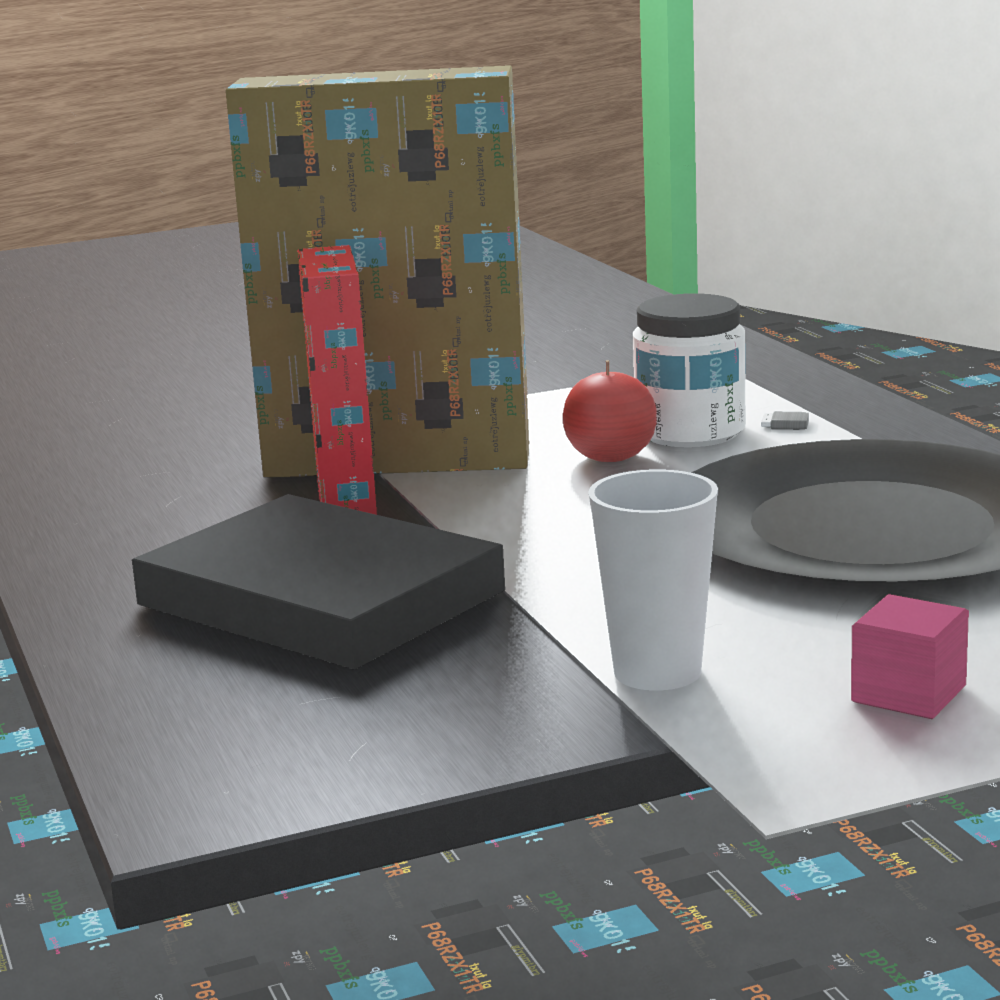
[request] What distance separates the spot at [415, 863] from the plug at [786, 420]? Round it.
[reply] 127 centimeters.
[request] Out of the plug at [786, 420] and the spot at [888, 34], which is closer in?
[reply] The plug at [786, 420].
[request] When you look at this picture and think about how far things are from the camera, which would you say is nearer, the spot at [986, 415] or the box at [412, 251]?
[reply] The box at [412, 251].
[request] Is the spot at [73, 265] nearer the camera than the spot at [415, 863] is?
[reply] Yes.
[request] how far past the spot at [59, 571] is the spot at [237, 300], depth-wise
Round it.
[reply] 68 centimeters.
[request] The spot at [986, 415] to the box at [412, 251], how far? Round it.
[reply] 310 centimeters.
[request] i need the depth for the spot at [357, 566]
Round it.
[reply] 111 centimeters.
[request] how far is it the spot at [888, 34] to the spot at [59, 571]
Round it.
[reply] 383 centimeters.
